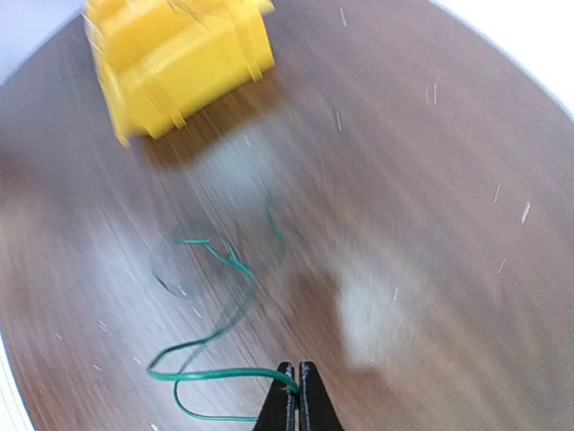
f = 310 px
Identify whichever of the spot at pixel (514, 261) and the spot at pixel (458, 98) lies farther from the camera.
[1] the spot at pixel (514, 261) [2] the spot at pixel (458, 98)
[2]
Is the spot at pixel (86, 203) or the spot at pixel (420, 329) the nearer one?
[1] the spot at pixel (86, 203) [2] the spot at pixel (420, 329)
[2]
I need to know if the spot at pixel (102, 92) is closer than 13 cm to the camera.
[1] No [2] Yes
[1]
Quick one: depth of the spot at pixel (81, 216)?
[1] 26.6 cm [2] 12.9 cm [3] 18.5 cm
[1]
